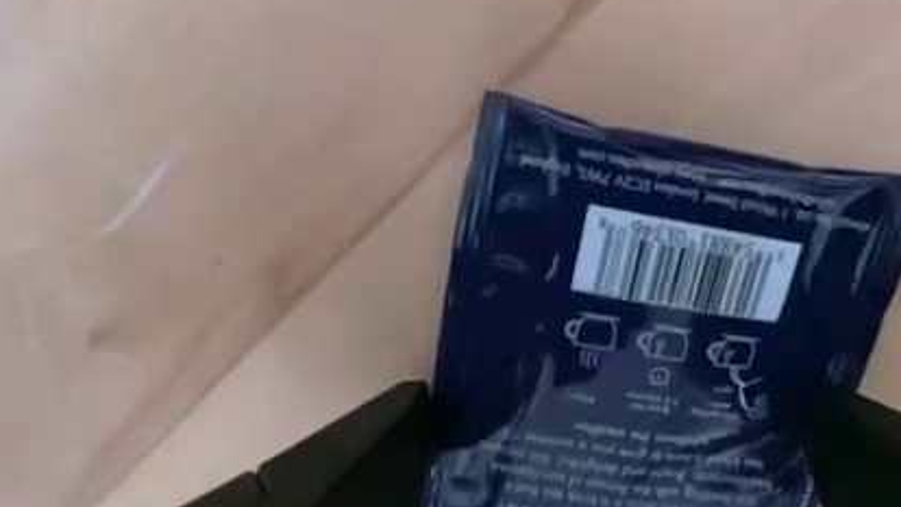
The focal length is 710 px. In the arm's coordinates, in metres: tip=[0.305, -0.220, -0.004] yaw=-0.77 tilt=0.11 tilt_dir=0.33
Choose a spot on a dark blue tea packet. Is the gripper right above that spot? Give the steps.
Dark blue tea packet: pixel (667, 355)
Where the gripper would land: (623, 420)
Offset right in the image ≈ 0.004 m
Offset up in the image ≈ 0.014 m
Image right, in the arm's axes = (cos(yaw), sin(yaw)) = (cos(-0.77), sin(-0.77)) = (0.718, -0.696)
Image up, in the arm's axes = (-sin(yaw), cos(yaw)) = (0.696, 0.718)
Move = offset right · image right + offset up · image up = 0.004 · (0.718, -0.696) + 0.014 · (0.696, 0.718) = (0.013, 0.007) m
New position = tip + move = (0.305, -0.220) + (0.013, 0.007) = (0.318, -0.213) m
Distance to move = √(0.013² + 0.007²) = 0.015 m
Lined up (within 0.02 m)? 0.015 < 0.02, so yes
